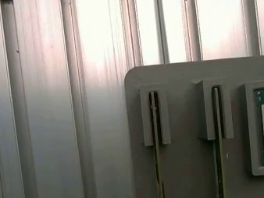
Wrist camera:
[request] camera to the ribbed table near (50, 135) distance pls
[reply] Around 207 millimetres.
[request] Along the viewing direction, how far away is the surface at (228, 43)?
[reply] Around 207 millimetres.
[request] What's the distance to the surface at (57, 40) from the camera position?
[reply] 212 millimetres, roughly.
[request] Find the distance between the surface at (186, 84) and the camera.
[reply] 200 millimetres from the camera.
